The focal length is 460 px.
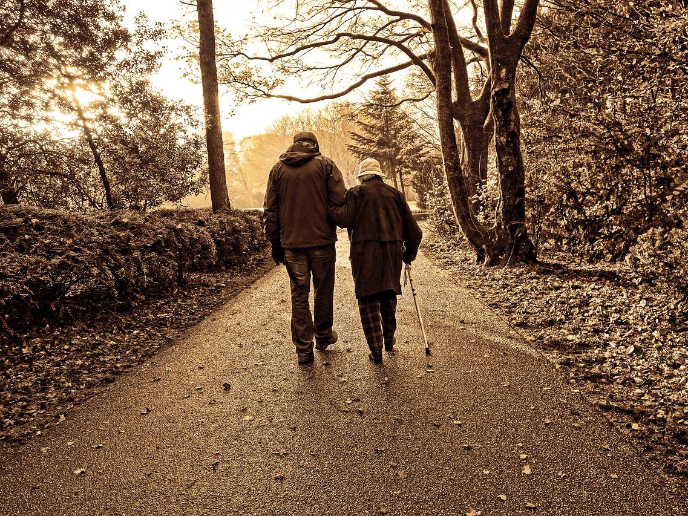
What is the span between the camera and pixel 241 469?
3105 millimetres

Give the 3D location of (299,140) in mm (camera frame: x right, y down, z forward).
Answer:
(-471, -1246, 4833)

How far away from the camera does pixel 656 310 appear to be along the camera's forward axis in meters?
5.26

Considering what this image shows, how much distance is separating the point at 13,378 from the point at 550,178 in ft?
27.4

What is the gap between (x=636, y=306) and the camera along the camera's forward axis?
18.1 feet

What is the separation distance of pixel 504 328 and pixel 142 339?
4.64 m

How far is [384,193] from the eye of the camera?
180 inches

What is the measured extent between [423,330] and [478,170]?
8.23 meters

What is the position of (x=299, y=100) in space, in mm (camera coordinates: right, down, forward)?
(-1465, -5166, 15028)

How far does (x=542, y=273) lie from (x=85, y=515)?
752cm

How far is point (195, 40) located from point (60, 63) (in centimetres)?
378

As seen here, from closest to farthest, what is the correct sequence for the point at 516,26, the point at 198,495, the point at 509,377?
the point at 198,495, the point at 509,377, the point at 516,26

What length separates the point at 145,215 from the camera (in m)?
9.46

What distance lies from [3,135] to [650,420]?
37.0 ft

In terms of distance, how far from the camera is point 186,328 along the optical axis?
6.63 metres

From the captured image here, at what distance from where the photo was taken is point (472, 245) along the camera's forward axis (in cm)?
975

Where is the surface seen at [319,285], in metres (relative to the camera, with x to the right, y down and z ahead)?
(-0.26, 0.29, 4.86)

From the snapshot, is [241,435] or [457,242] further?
[457,242]

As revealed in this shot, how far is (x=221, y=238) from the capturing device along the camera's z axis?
34.4ft

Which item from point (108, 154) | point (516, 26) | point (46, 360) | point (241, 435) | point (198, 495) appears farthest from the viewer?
point (108, 154)

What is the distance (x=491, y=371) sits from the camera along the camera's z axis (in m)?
4.37

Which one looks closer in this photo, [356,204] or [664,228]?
[356,204]

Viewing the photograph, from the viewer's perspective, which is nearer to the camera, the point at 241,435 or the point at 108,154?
the point at 241,435
